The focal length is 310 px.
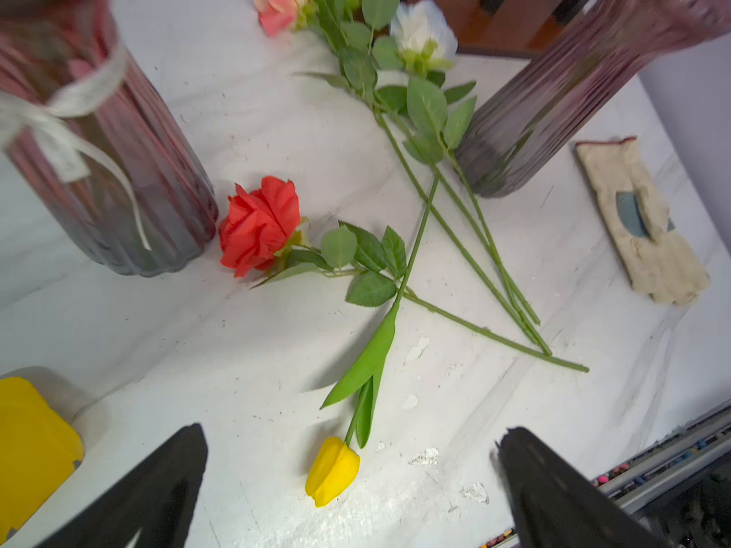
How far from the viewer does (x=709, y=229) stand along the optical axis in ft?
1.739

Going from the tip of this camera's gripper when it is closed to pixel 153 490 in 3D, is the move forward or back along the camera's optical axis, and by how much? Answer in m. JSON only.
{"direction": "back", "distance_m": 0.028}

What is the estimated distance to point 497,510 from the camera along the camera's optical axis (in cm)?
29.4

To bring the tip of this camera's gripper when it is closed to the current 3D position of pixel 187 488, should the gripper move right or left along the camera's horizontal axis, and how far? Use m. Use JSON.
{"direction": "left", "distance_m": 0.045}

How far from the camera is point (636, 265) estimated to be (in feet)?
1.412

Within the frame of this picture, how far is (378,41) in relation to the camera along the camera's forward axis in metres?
0.362

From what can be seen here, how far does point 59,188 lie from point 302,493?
25.4 cm

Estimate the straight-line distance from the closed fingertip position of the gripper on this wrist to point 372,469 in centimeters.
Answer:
20.7

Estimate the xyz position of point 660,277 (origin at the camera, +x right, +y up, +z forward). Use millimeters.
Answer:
(410, -5, 438)

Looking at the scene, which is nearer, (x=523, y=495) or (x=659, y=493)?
(x=523, y=495)

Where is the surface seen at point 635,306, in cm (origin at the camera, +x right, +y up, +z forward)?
(36.4, -4.1, 42.5)

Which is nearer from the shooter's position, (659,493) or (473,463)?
(473,463)

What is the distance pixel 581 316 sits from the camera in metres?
0.390

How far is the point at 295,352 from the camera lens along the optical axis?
0.907 feet

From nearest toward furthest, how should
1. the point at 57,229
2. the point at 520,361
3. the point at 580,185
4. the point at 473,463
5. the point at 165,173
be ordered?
the point at 165,173, the point at 57,229, the point at 473,463, the point at 520,361, the point at 580,185

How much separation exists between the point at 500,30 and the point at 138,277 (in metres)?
0.578

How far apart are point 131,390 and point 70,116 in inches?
7.59

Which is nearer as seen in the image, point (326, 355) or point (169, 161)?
point (169, 161)

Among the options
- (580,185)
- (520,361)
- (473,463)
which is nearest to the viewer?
(473,463)

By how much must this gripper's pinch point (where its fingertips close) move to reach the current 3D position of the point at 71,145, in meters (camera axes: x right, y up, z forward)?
(-0.116, 0.098, 0.024)

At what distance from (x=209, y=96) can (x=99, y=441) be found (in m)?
0.305

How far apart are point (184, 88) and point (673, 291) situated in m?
0.658

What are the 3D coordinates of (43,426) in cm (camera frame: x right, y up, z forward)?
(-21.7, -9.6, 20.2)

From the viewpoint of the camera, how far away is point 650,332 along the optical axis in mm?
420

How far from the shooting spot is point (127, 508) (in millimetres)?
60

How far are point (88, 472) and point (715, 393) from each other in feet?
2.296

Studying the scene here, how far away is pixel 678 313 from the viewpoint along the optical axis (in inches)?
17.63
